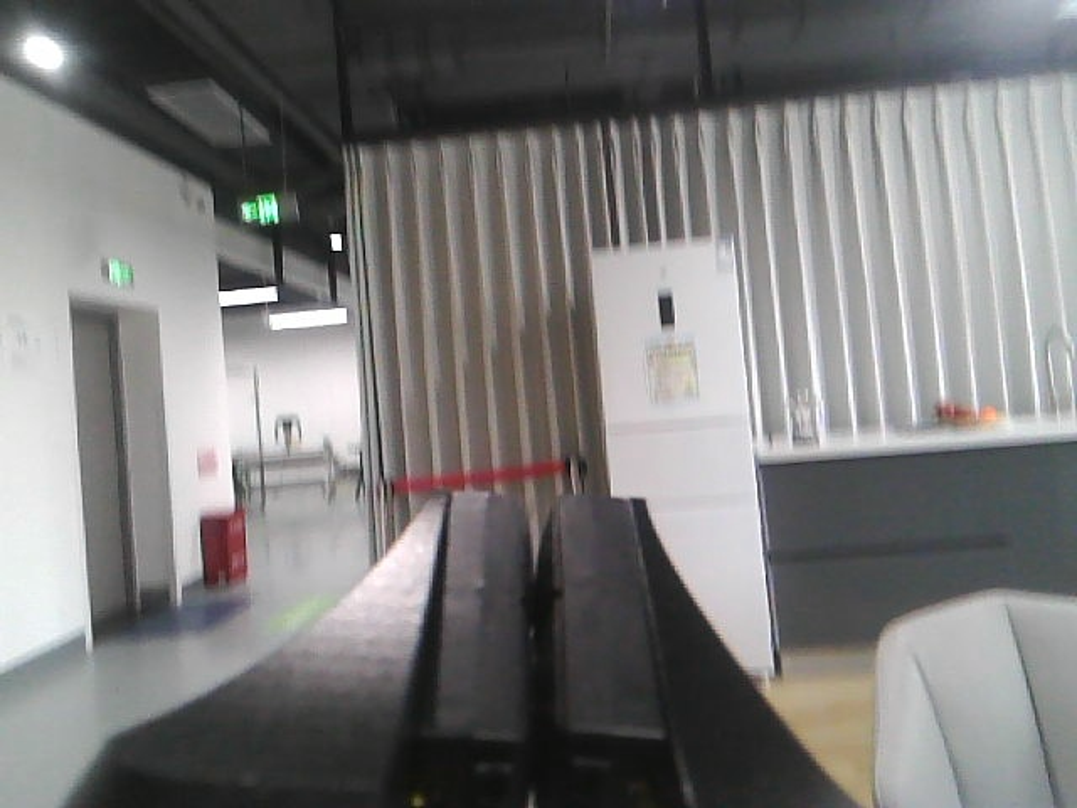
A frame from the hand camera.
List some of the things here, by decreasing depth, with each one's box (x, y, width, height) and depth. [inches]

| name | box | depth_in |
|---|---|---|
| white refrigerator | [591, 241, 183, 434] | 125.9 |
| light grey chair | [875, 591, 202, 217] | 41.4 |

